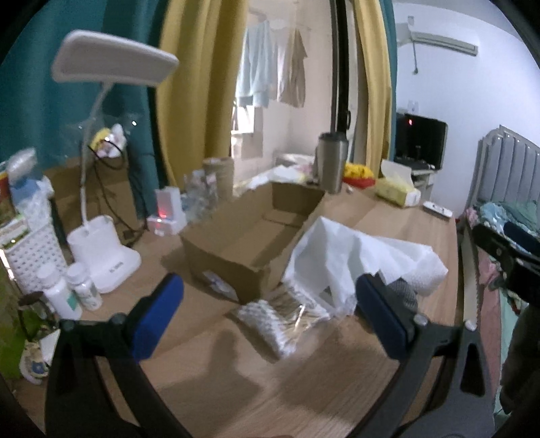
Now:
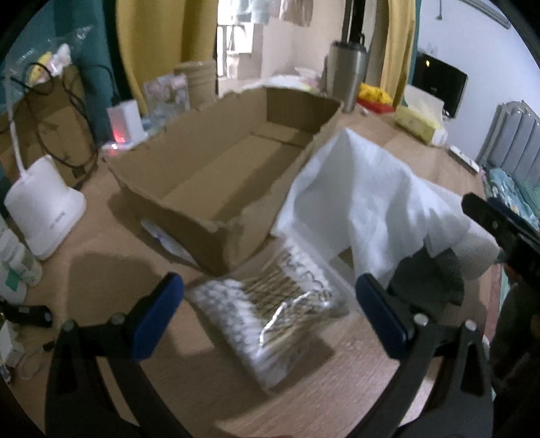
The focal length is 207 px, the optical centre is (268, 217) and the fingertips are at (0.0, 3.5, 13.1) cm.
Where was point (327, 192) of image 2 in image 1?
[312, 255]
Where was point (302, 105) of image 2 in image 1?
[298, 195]
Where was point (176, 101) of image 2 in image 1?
[209, 192]
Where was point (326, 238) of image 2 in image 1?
[315, 281]
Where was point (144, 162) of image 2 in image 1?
[200, 235]
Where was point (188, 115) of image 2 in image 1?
[224, 206]
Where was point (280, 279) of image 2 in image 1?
[289, 299]
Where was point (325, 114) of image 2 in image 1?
[314, 202]
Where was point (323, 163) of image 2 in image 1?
[309, 239]
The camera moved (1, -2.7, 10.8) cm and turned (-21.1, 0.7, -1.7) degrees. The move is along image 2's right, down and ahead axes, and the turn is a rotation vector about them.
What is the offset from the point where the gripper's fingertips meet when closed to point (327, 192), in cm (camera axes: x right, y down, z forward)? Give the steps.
In image 1: (312, 255)
Lens distortion: small
Corrected for the turn = (312, 255) rotated by (21.1, -0.7, 1.7) degrees = (309, 179)
Parallax in x = 309 - 327 = -18 px
Pixels from centre = 309 - 268 = 41 px
Depth = (focal length * move right - pixels from centre * move ahead) / parallax = (207 * 1 - 41 * 10.8) / (-18) = (207 - 442.8) / (-18) = -235.8 / (-18) = 13.1 cm
Right of the camera: about 3.9 cm
Down from the camera: about -1.6 cm
From the fingertips = (right, down, depth) - fingertips = (3.9, -1.6, 13.1) - (0.0, 3.5, 13.1) = (3.9, -5.1, 0.0) cm
Between the fingers? no
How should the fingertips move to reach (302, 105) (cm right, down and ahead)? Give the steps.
In image 1: (298, 195)
Lens distortion: too large to triangulate
Depth by eye: about 27.4 cm
Right of the camera: about 5.1 cm
Down from the camera: about -16.8 cm
From the fingertips = (right, down, depth) - fingertips = (5.1, -16.8, 27.4) - (0.0, 3.5, 13.1) = (5.1, -20.3, 14.3) cm
Between the fingers? no
